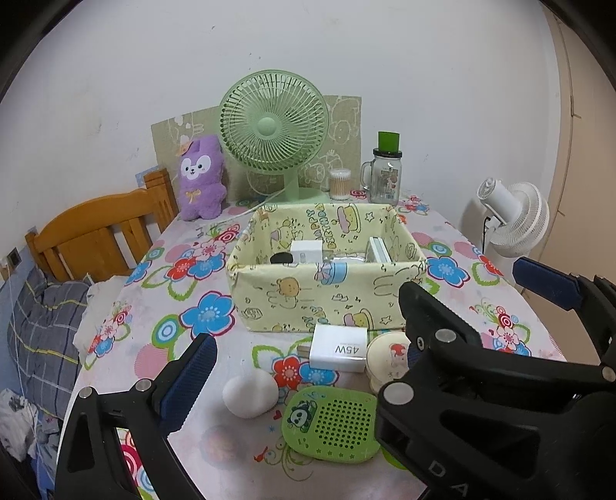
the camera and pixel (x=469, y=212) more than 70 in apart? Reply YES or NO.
NO
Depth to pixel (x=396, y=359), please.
22.3 cm
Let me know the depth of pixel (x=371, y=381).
20.7 cm
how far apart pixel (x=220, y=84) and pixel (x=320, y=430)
71.9 cm
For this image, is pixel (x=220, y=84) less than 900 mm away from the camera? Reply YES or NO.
YES
